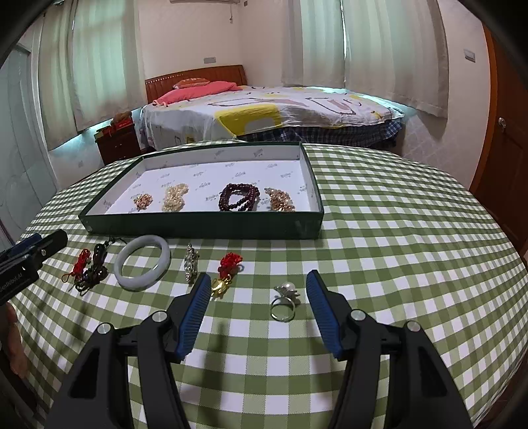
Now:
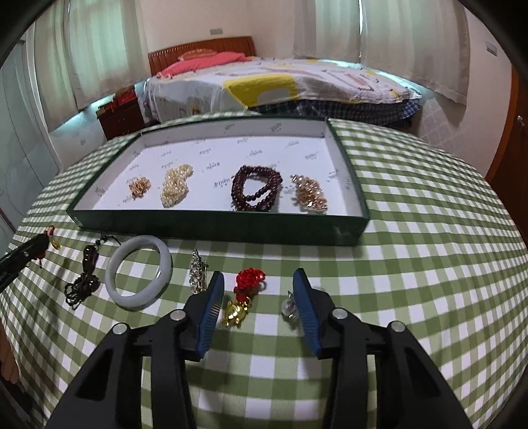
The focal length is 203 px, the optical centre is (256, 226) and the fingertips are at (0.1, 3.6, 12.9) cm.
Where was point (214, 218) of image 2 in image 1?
[205, 222]
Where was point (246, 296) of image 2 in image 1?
[227, 274]
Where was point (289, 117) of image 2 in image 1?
[270, 143]
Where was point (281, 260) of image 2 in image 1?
[256, 250]
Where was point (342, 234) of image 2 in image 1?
[303, 228]
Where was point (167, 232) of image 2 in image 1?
[167, 233]
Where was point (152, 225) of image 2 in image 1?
[155, 228]
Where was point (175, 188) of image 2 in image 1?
[174, 201]
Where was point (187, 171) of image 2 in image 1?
[184, 189]
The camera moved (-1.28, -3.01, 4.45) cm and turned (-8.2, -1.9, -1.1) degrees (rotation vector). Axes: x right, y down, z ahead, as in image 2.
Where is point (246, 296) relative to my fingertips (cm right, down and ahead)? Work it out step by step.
Match in image 1: (227, 274)
Lens distortion: small
Without the rotation = (227, 274) rotated by (8.2, 1.9, 1.1) degrees = (234, 244)
Parallax in y = 244 − 296 = -52 px
Pixels from centre = 244 − 226 = 18 px
Depth = (focal length × move down − pixels from centre × move ahead) ÷ parallax = (203 × (-3.01) − 18 × 4.45) ÷ (-52) = (-611.03 − 80.1) ÷ (-52) = -691.13 ÷ (-52) = 13.3 cm
Right of the camera ≈ -0.7 cm
Down from the camera ≈ 4.8 cm
From the fingertips = (right, down, depth) − fingertips = (-0.7, 4.8, 13.3) − (0.1, 3.6, 12.9) = (-0.8, 1.2, 0.4) cm
Between the fingers? maybe
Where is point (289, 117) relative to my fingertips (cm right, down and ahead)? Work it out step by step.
Match in image 1: (270, 143)
Lens distortion: too large to triangulate
Depth by eye ≈ 26.7 cm
Right of the camera ≈ 4.9 cm
Down from the camera ≈ -16.3 cm
From the fingertips = (right, down, depth) − fingertips = (4.9, -16.3, 26.7) − (0.1, 3.6, 12.9) = (4.8, -19.9, 13.8) cm
Between the fingers? no
